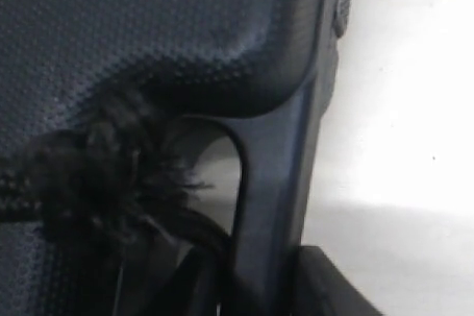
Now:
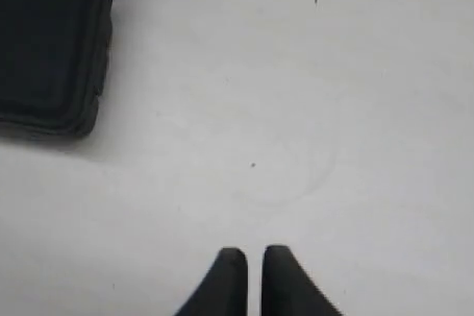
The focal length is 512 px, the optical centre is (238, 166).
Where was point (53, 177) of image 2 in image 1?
out of view
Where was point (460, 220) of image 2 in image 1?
out of view
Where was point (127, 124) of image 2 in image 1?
out of view
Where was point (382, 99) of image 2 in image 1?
out of view
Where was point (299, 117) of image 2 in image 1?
out of view
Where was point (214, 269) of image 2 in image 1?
on the gripper
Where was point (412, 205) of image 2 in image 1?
out of view
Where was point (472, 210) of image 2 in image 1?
out of view
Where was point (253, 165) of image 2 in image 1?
out of view
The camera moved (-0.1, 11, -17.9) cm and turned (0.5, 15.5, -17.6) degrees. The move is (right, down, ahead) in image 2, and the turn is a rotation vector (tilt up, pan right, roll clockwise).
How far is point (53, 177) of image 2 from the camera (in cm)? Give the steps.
Same point in image 1: out of view, so can't triangulate
Depth ≈ 32.4 cm
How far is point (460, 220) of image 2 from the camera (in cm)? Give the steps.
Same point in image 1: out of view, so can't triangulate
Depth ≈ 32.9 cm
